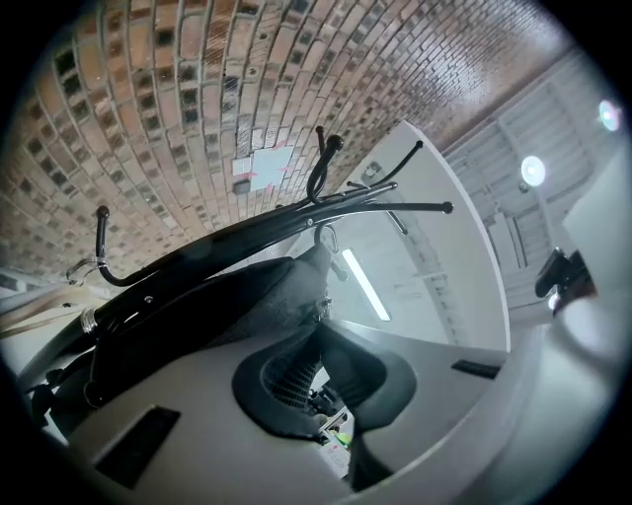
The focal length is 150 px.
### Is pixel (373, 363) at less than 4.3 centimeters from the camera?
no

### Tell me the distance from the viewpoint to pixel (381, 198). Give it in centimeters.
Approximately 161.6 centimeters.

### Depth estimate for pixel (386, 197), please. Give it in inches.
Its depth is about 61.6 inches.

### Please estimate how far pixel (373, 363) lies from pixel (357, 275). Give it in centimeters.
About 193.5 centimeters apart.

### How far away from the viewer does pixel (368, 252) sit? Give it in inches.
I'd estimate 85.1 inches.

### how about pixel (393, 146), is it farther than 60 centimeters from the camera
yes

